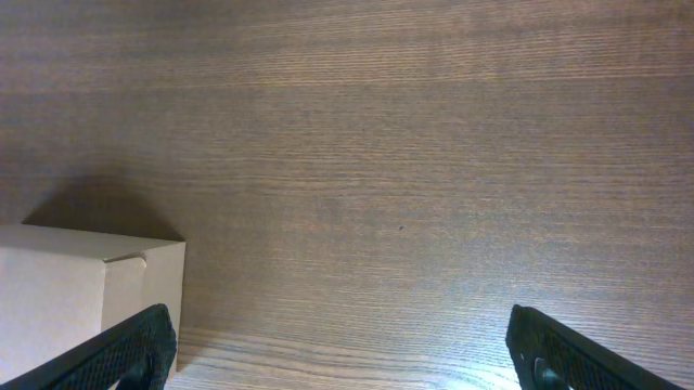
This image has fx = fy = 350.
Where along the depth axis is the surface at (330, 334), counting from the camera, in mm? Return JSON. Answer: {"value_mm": 325}
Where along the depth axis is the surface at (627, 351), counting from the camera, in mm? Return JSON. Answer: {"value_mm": 293}
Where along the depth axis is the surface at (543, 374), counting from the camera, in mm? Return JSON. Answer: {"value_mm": 81}
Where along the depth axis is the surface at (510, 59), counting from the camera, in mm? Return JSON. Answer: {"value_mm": 308}
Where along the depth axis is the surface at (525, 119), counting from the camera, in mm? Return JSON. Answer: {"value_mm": 306}
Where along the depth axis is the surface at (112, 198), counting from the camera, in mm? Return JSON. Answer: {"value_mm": 356}
